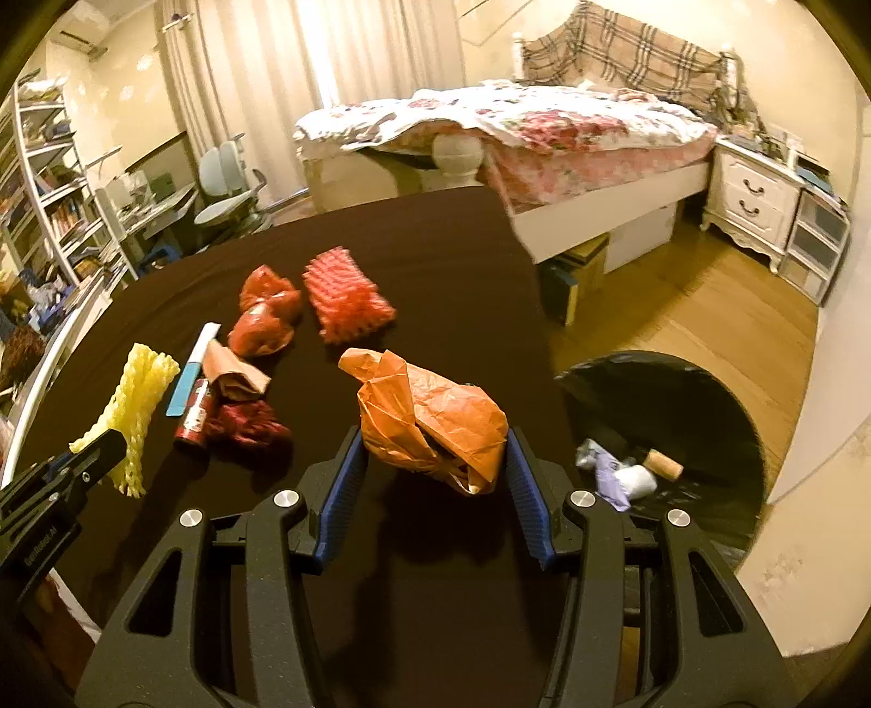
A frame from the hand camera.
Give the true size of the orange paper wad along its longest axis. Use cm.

5.3

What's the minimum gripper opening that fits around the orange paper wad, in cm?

3.4

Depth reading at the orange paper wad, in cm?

10.7

